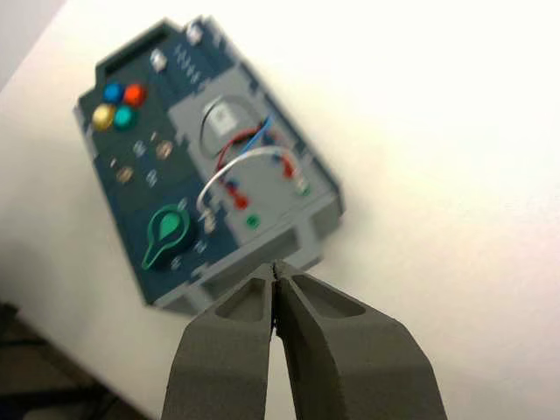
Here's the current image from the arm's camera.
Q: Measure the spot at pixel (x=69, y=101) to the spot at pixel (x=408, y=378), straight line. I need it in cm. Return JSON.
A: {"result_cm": 68.1}
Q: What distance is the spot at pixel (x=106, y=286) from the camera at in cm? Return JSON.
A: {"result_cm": 45.9}
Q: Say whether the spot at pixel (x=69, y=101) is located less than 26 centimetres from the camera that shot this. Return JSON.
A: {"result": false}
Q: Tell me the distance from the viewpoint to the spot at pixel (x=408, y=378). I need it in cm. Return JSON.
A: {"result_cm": 7.3}
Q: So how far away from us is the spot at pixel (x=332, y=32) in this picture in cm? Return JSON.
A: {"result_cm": 52.6}
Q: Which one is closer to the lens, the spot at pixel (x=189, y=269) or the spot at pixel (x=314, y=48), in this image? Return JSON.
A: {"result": "spot at pixel (x=189, y=269)"}
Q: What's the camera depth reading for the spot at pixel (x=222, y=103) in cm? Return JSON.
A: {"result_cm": 41.9}
